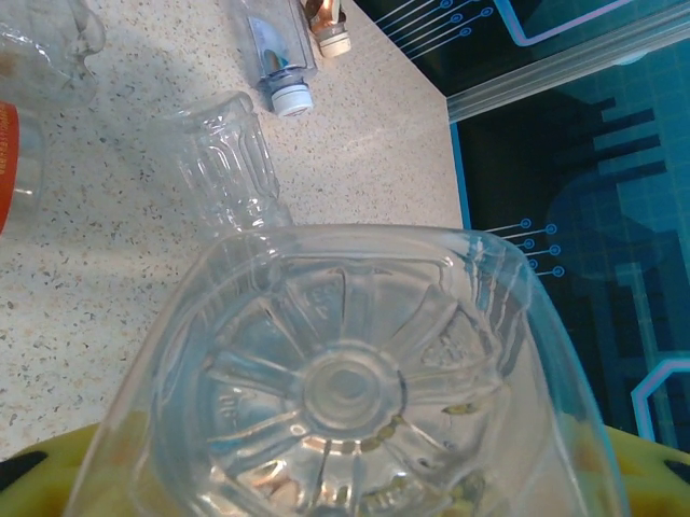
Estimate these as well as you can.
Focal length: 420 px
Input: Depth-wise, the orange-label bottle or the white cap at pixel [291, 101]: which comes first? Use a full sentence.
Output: Between the orange-label bottle and the white cap at pixel [291, 101], the one more in the foreground is the orange-label bottle.
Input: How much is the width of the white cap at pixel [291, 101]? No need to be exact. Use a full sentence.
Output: A gripper closing on the white cap at pixel [291, 101] needs an opening of about 2 cm.
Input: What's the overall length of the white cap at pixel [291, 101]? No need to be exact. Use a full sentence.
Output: In the real world, the longest dimension of the white cap at pixel [291, 101] is about 3 cm.
